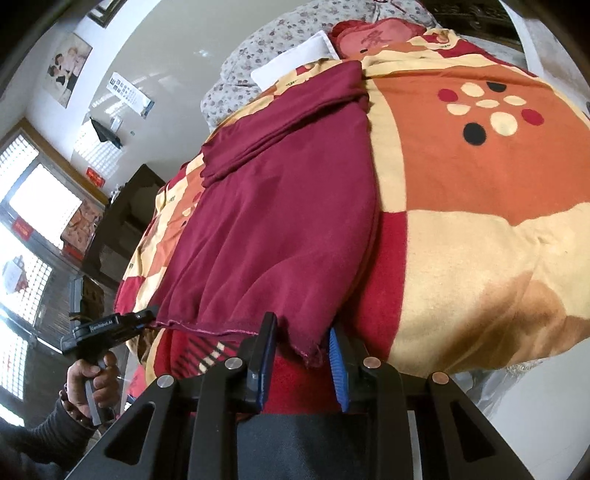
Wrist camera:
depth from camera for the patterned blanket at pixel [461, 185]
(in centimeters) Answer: 13.8 centimeters
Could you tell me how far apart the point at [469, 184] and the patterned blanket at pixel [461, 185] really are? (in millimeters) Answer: 8 millimeters
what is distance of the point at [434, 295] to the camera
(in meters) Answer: 0.113 meters
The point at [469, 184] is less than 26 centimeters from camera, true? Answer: yes
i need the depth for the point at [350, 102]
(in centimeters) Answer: 26.1 centimeters
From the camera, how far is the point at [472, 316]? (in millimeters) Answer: 94 millimeters
